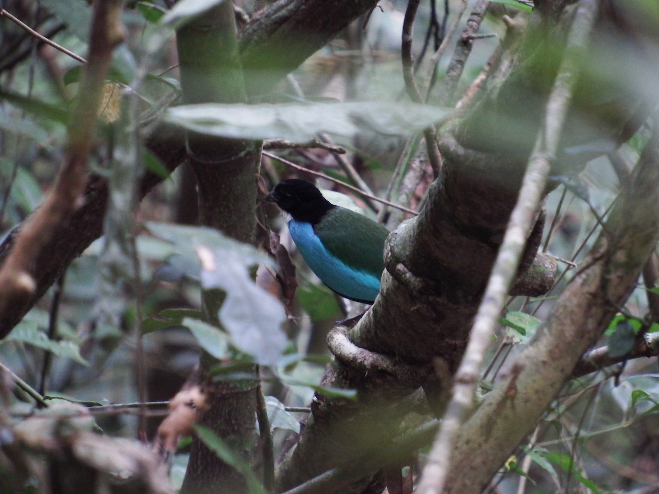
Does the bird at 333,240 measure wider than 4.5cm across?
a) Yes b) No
a
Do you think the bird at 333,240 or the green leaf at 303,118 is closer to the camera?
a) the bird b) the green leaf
b
